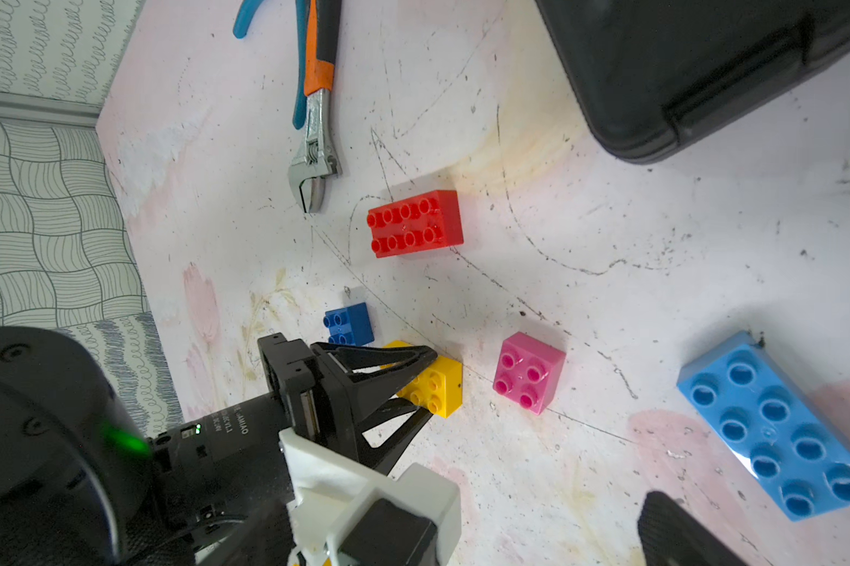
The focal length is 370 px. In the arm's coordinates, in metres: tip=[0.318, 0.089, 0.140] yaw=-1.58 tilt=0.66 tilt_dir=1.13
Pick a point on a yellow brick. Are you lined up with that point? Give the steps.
Yellow brick: pixel (446, 379)
Spot straight below the gripper: (601, 368)
Gap right in the picture ≈ -0.094 m
Gap up in the picture ≈ -0.022 m
Picture right, in the arm's axes = (cos(yaw), sin(yaw)) = (cos(-1.58), sin(-1.58)) = (-0.009, -1.000)
Picture up, in the arm's axes = (-sin(yaw), cos(yaw)) = (1.000, -0.009)
Move = gap right × picture right + gap up × picture up = -0.094 × (-0.009, -1.000) + (-0.022) × (1.000, -0.009) = (-0.021, 0.094) m
New position = tip + move = (0.318, 0.089) + (-0.021, 0.094) = (0.297, 0.183) m
Distance to move = √((-0.021)² + 0.094²) = 0.096 m
Lined up (within 0.02 m)? 0.096 ≥ 0.02, so no
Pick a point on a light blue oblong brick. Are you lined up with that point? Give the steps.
Light blue oblong brick: pixel (778, 424)
Spot straight below the gripper: (601, 368)
Gap right in the picture ≈ 0.072 m
Gap up in the picture ≈ 0.001 m
Picture right, in the arm's axes = (cos(yaw), sin(yaw)) = (cos(-1.58), sin(-1.58)) = (-0.009, -1.000)
Picture up, in the arm's axes = (-sin(yaw), cos(yaw)) = (1.000, -0.009)
Move = gap right × picture right + gap up × picture up = 0.072 × (-0.009, -1.000) + 0.001 × (1.000, -0.009) = (0.000, -0.072) m
New position = tip + move = (0.318, 0.089) + (0.000, -0.072) = (0.318, 0.017) m
Distance to move = √(0.000² + (-0.072)²) = 0.072 m
Lined up (within 0.02 m)? 0.072 ≥ 0.02, so no
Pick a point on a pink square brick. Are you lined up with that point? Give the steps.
Pink square brick: pixel (527, 370)
Spot straight below the gripper: (601, 368)
Gap right in the picture ≈ -0.033 m
Gap up in the picture ≈ -0.001 m
Picture right, in the arm's axes = (cos(yaw), sin(yaw)) = (cos(-1.58), sin(-1.58)) = (-0.009, -1.000)
Picture up, in the arm's axes = (-sin(yaw), cos(yaw)) = (1.000, -0.009)
Move = gap right × picture right + gap up × picture up = -0.033 × (-0.009, -1.000) + (-0.001) × (1.000, -0.009) = (-0.001, 0.033) m
New position = tip + move = (0.318, 0.089) + (-0.001, 0.033) = (0.317, 0.122) m
Distance to move = √((-0.001)² + 0.033²) = 0.033 m
Lined up (within 0.02 m)? 0.033 ≥ 0.02, so no
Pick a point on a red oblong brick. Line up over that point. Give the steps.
Red oblong brick: pixel (415, 222)
Spot straight below the gripper: (601, 368)
Gap right in the picture ≈ -0.115 m
Gap up in the picture ≈ 0.072 m
Picture right, in the arm's axes = (cos(yaw), sin(yaw)) = (cos(-1.58), sin(-1.58)) = (-0.009, -1.000)
Picture up, in the arm's axes = (-sin(yaw), cos(yaw)) = (1.000, -0.009)
Move = gap right × picture right + gap up × picture up = -0.115 × (-0.009, -1.000) + 0.072 × (1.000, -0.009) = (0.073, 0.114) m
New position = tip + move = (0.318, 0.089) + (0.073, 0.114) = (0.391, 0.203) m
Distance to move = √(0.073² + 0.114²) = 0.135 m
Already lined up (within 0.02 m)? 0.135 ≥ 0.02, so no
